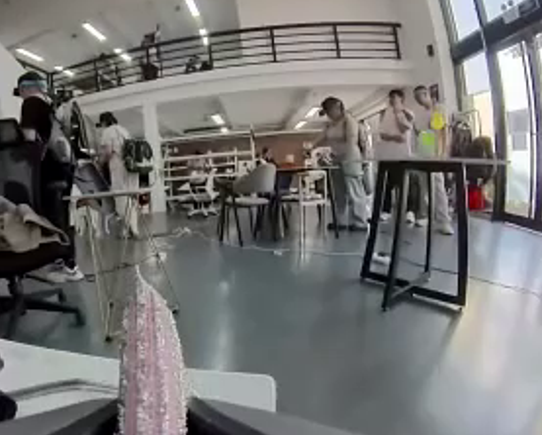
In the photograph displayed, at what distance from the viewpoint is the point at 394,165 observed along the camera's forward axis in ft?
5.034

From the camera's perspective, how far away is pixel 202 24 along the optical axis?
5934mm

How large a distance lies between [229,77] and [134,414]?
606.6cm

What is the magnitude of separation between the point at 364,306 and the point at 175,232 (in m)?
2.546

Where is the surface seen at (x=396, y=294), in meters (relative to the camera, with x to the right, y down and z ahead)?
(0.673, 0.388, 1.582)

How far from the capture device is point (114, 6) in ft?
16.424

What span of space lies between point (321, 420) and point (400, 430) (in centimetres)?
23.7

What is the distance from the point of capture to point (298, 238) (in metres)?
3.100

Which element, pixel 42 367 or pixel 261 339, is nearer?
pixel 42 367

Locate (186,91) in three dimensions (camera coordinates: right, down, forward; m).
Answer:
(-1.497, -2.493, 5.408)

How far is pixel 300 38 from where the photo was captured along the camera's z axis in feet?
18.458

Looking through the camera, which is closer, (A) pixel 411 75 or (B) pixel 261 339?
(B) pixel 261 339

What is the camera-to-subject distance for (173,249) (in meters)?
2.636

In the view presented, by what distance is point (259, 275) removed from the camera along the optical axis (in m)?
2.014

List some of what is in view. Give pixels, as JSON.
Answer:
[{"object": "silver mesh cloth", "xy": [141, 386]}]

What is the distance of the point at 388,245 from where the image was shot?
2717mm

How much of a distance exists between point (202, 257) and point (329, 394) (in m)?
1.705

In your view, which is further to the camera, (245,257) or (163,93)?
(163,93)
